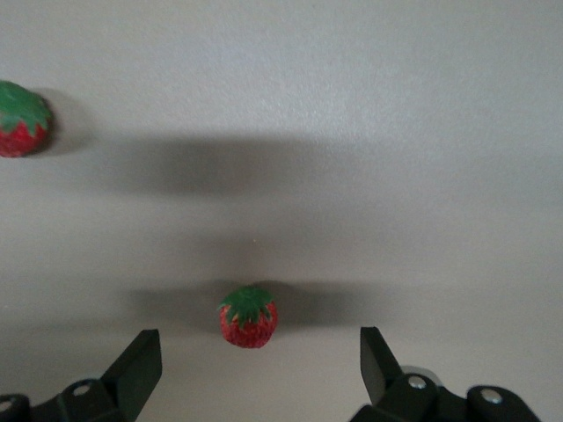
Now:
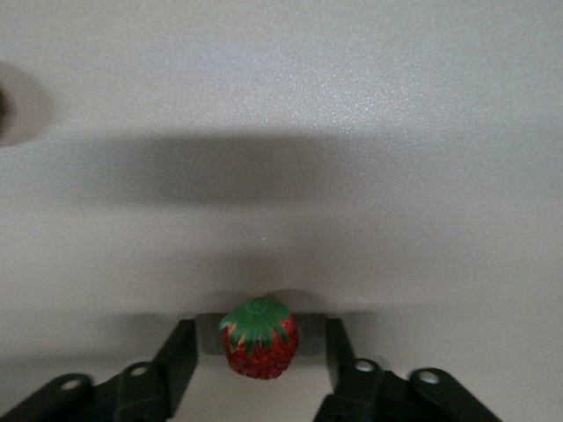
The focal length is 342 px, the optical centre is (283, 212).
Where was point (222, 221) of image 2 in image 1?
[218, 214]
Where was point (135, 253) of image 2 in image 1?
[148, 235]
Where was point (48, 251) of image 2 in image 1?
[77, 230]
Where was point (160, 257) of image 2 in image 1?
[168, 239]
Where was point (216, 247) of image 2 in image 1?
[213, 233]
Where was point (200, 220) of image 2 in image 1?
[201, 212]
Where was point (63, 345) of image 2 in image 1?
[83, 308]
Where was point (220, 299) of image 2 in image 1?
[213, 274]
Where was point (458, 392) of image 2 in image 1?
on the gripper
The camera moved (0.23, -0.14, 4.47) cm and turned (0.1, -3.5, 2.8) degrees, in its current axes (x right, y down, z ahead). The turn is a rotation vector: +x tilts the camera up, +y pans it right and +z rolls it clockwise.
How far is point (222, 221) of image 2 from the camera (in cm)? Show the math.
Match in image 1: (218, 214)
Lens distortion: small
With the camera's turn undone = (218, 214) rotated by (-0.1, 3.5, -2.8) degrees = (240, 217)
Disparity in x = 240 - 222 = 18 px
Pixels from centre = 240 - 283 = -43 px
Depth = (focal length * move right - pixels from centre * move ahead) / disparity = (342 * 0.23 - (-43) * 4.47) / 18 = (78.66 - (-192.21)) / 18 = 270.87 / 18 = 15.0 cm
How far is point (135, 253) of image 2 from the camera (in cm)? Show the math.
Match in image 1: (148, 235)
Lens distortion: small
With the camera's turn undone = (148, 235) rotated by (-0.1, 3.5, -2.8) degrees = (173, 241)
Disparity in x = 173 - 135 = 38 px
Pixels from centre = 173 - 283 = -110 px
Depth = (focal length * move right - pixels from centre * move ahead) / disparity = (342 * 0.23 - (-110) * 4.47) / 38 = (78.66 - (-491.7)) / 38 = 570.36 / 38 = 15.0 cm
